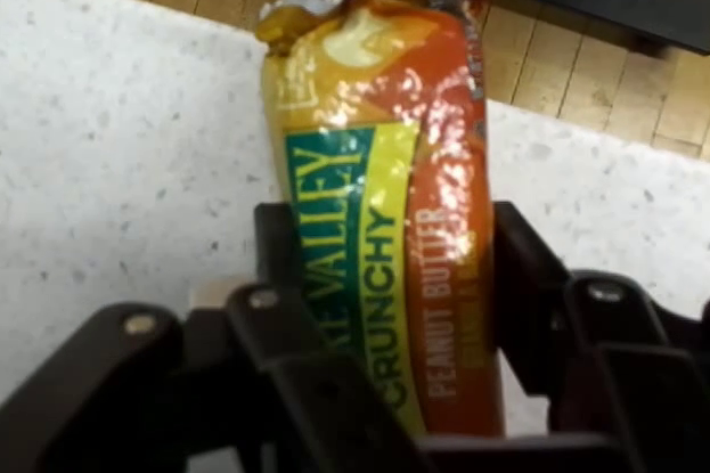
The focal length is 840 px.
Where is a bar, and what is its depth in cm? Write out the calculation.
Position in the image: (381, 140)
Edges: (288, 203), (490, 199)
Apparent size = sqrt((490 - 288)**2 + (203 - 199)**2) = 202 px
Real size ~ 3.6 cm
Distance from the camera = focal length * real size / apparent size = 840 * 3.6 / 202 = 15.0 cm
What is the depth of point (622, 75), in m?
0.950
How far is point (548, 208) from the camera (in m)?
0.188
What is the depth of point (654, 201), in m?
0.187
